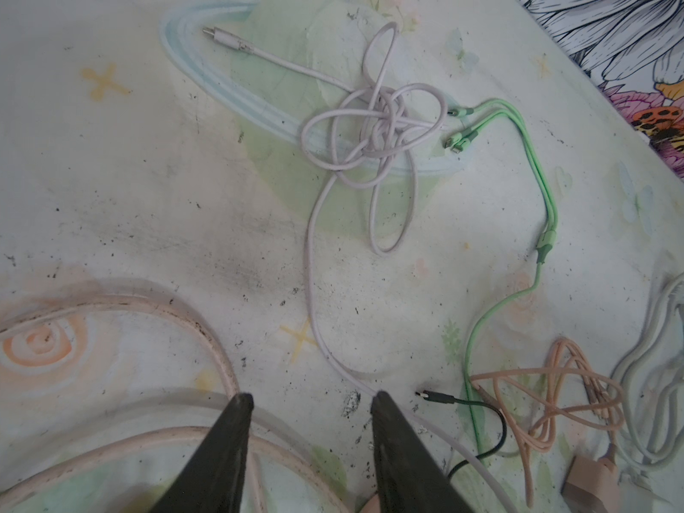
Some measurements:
Could you tell me how far apart the point at <352, 146> and the point at <453, 211> really are? Give it in inches. Roughly is fine. Digits only.
Answer:
5
Farther one, the point at <163, 57> or the point at <129, 460>?
Answer:
point at <163, 57>
Not the pixel distance, the real one: how far is the point at <129, 460> from the point at <166, 93>? Give it in inches. Roughly is fine. Digits only.
Answer:
8
The point at <16, 86> vs the point at <352, 146>, which is nearer the lens?
Answer:
point at <16, 86>
